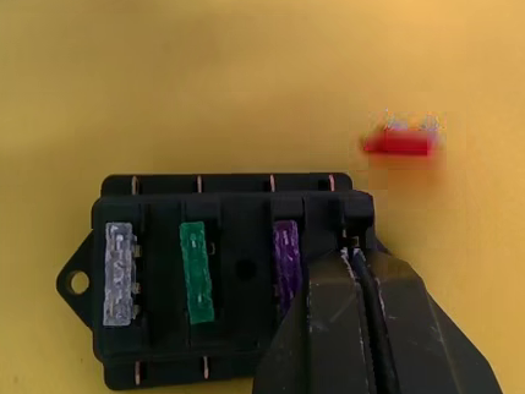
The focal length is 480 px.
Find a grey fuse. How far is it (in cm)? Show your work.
Position in the image: (120, 274)
Edge pixels: (118, 326), (121, 223)
Apparent span = √((121 − 118)² + (326 − 223)²) = 103 px
Physical span ≈ 2.4 cm
Depth = focal length × physical span / apparent span = 480 × 2.4 / 103 = 11.2 cm
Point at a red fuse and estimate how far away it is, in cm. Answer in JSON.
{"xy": [398, 144], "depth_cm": 13.4}
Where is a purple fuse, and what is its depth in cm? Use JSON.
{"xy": [285, 262], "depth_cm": 11.5}
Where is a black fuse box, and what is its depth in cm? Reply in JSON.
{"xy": [213, 285], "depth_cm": 11.4}
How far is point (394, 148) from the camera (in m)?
0.13
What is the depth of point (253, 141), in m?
0.14
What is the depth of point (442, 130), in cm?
13.5
